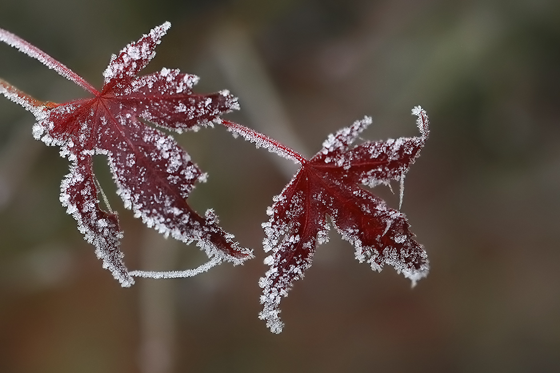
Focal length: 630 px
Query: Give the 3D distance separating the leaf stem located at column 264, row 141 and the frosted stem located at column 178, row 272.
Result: 0.027 m
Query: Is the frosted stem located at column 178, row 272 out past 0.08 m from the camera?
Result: yes
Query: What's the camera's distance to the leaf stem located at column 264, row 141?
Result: 0.097 m
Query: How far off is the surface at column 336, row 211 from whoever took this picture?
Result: 0.099 m
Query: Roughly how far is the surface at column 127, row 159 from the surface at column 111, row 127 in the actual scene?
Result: 0.006 m
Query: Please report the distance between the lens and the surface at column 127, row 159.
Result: 0.094 m
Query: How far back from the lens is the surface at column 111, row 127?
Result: 0.096 m
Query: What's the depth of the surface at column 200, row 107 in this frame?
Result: 0.091 m
